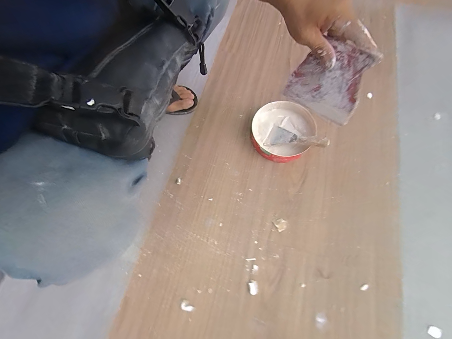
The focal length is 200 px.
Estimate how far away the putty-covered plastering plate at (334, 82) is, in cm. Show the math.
Edges: (350, 42), (314, 112)
True size parallel to the image plane ~ 13.2 cm
Size in pixels = sqrt((350 - 314)**2 + (112 - 42)**2) = 79 px
Distance = focal length * true size / size in pixels = 200 * 13.2 / 79 = 33.4 cm
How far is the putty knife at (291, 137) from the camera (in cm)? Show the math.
Edges: (265, 139), (329, 140)
True size parallel to the image plane ~ 17.8 cm
Size in pixels = sqrt((329 - 265)**2 + (140 - 139)**2) = 64 px
Distance = focal length * true size / size in pixels = 200 * 17.8 / 64 = 55.6 cm
